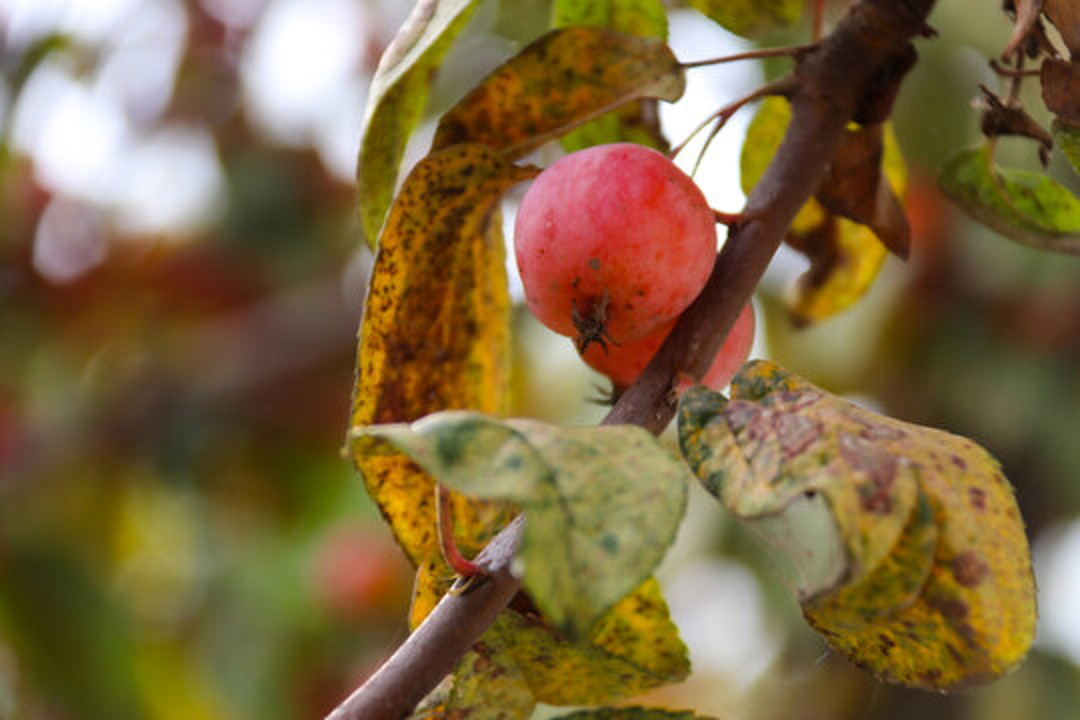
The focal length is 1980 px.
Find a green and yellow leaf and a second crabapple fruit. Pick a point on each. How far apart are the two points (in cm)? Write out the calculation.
Green and yellow leaf: at (437, 339), depth ≈ 30.2 cm
Second crabapple fruit: at (613, 245), depth ≈ 27.0 cm
Gap in the image plane ≈ 2.8 cm
Depth gap = 30.2 - 27.0 = 3.2 cm
Straight-line distance = √(gap in the image plane² + depth gap²) = √(2.8² + 3.2²) = 4.3 cm
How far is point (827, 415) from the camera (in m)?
0.245
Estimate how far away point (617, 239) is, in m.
0.270
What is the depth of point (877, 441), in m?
0.242
